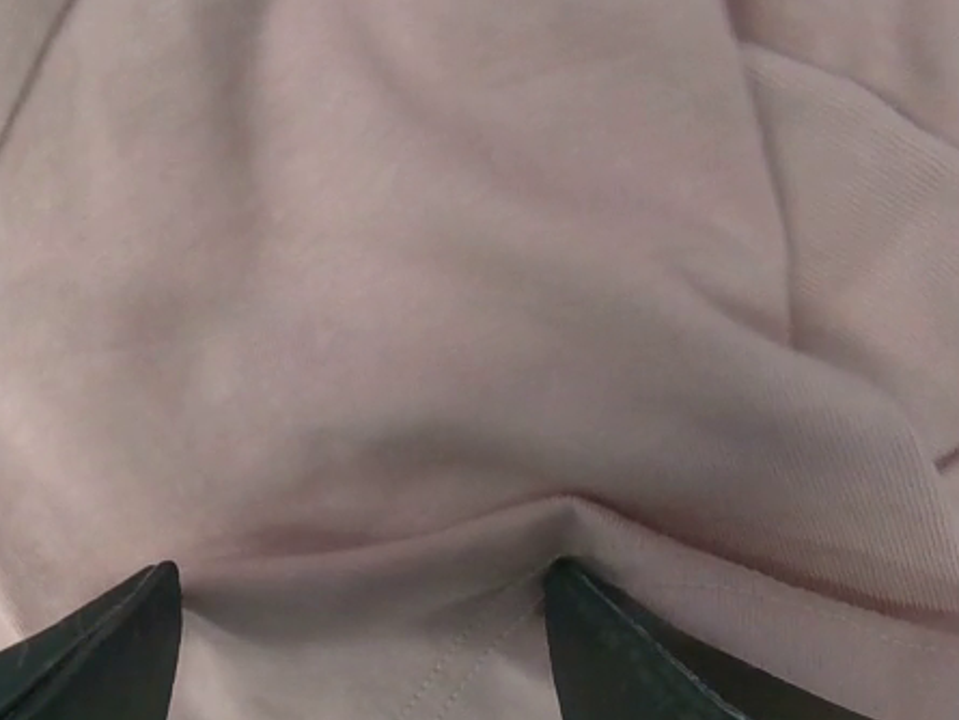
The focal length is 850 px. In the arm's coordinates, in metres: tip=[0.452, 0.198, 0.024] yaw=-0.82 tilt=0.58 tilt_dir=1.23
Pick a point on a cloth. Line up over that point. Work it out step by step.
Cloth: pixel (365, 285)
Going straight down, the gripper lands at: (366, 580)
Gap right in the picture ≈ -0.001 m
Gap up in the picture ≈ 0.050 m
Picture right, in the arm's axes = (cos(yaw), sin(yaw)) = (cos(-0.82), sin(-0.82)) = (0.682, -0.731)
Picture up, in the arm's axes = (-sin(yaw), cos(yaw)) = (0.731, 0.682)
Move = gap right × picture right + gap up × picture up = -0.001 × (0.682, -0.731) + 0.050 × (0.731, 0.682) = (0.036, 0.035) m
New position = tip + move = (0.452, 0.198) + (0.036, 0.035) = (0.488, 0.233) m
Length of the move = √(0.036² + 0.035²) = 0.050 m
Lined up to begin with (within 0.02 m)? 0.050 ≥ 0.02, so no
